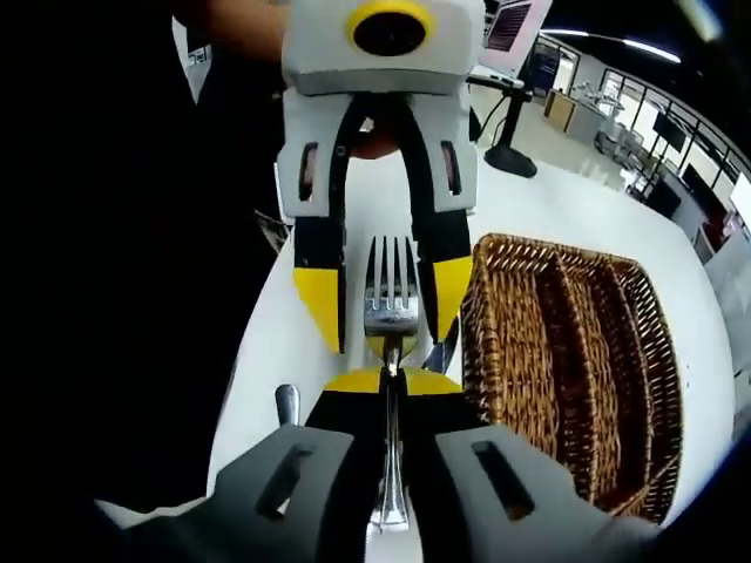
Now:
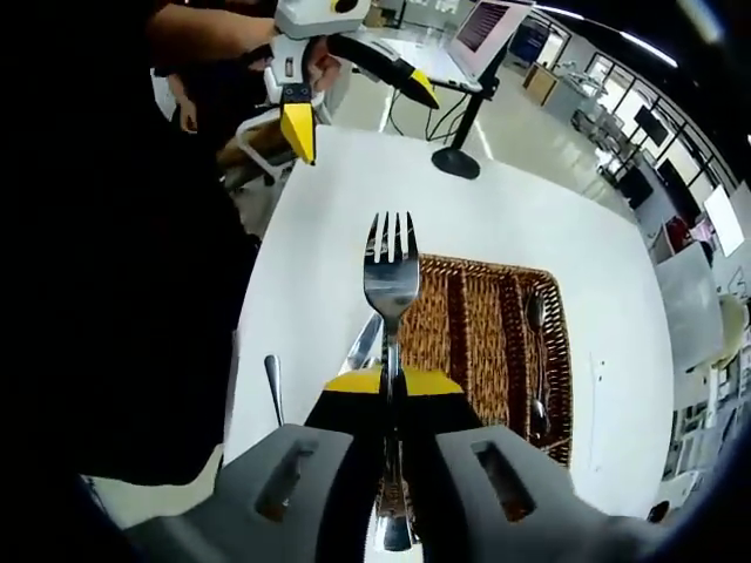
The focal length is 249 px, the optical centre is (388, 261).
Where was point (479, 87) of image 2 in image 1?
[521, 82]
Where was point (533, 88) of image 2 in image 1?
[554, 116]
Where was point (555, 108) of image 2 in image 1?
[578, 133]
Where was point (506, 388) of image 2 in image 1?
[615, 410]
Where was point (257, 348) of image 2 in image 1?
[267, 374]
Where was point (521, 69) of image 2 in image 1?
[539, 99]
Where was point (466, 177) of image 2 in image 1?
[523, 176]
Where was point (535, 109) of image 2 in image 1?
[560, 137]
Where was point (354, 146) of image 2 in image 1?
hidden
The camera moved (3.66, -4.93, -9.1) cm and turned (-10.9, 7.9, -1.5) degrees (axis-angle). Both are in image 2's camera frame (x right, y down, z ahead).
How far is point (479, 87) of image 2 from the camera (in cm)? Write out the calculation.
Same point in image 1: (521, 82)
Lens distortion: too large to triangulate
Depth by eye ≈ 39.7 cm
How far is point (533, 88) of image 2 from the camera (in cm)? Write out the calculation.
Same point in image 1: (554, 116)
Lens distortion: too large to triangulate
Depth by eye ≈ 328.6 cm
